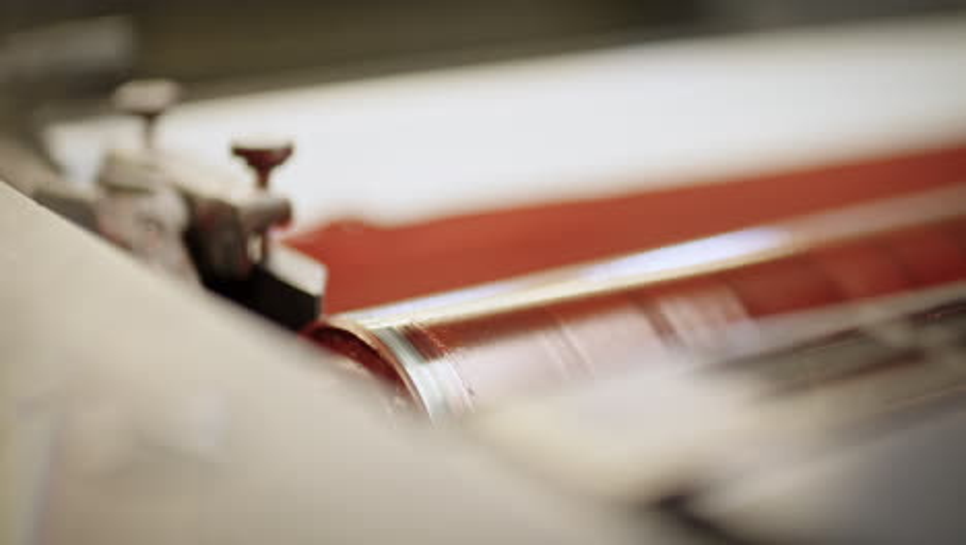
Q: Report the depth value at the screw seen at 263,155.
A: Around 57.8 cm.
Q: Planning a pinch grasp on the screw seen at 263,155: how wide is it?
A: Around 2.0 cm.
